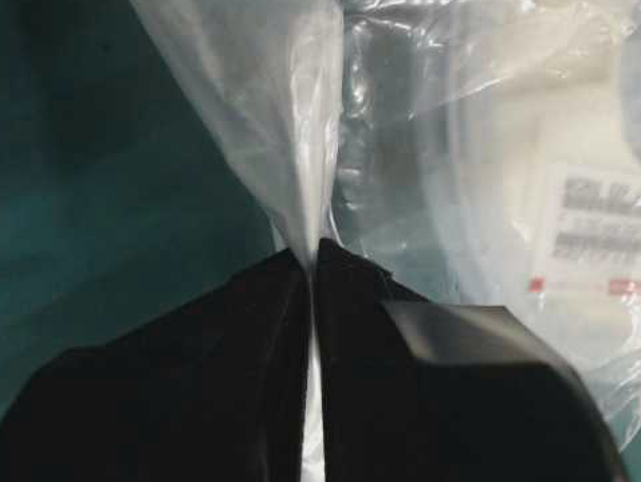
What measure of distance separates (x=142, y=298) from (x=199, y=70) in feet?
0.156

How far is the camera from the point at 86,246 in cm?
13.7

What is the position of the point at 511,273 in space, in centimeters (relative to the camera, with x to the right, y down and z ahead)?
(4.6, 0.8, 20.4)

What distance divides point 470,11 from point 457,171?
1.39 inches

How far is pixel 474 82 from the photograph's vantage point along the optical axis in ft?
0.622

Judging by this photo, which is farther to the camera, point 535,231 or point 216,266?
point 535,231

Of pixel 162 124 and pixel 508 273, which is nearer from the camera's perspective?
pixel 162 124

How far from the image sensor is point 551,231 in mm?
208

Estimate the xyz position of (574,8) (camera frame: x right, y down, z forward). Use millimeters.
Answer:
(58, -53, 193)

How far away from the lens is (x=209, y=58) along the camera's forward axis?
16.5 centimetres

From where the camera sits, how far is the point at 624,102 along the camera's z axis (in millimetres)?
208

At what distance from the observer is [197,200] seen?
0.148 m

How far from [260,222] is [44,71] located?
5.6 cm

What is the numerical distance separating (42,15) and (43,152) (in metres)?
0.020

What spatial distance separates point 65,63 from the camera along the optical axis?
0.426 feet

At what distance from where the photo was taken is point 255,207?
170 mm
